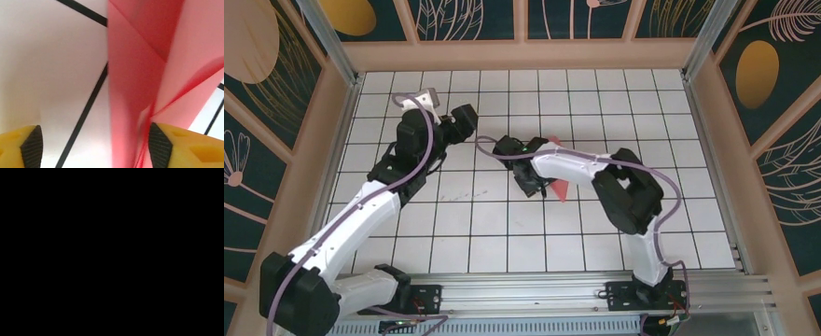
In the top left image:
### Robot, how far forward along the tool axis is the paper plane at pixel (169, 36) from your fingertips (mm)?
approx. 45 millimetres

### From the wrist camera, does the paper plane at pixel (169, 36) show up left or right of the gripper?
right

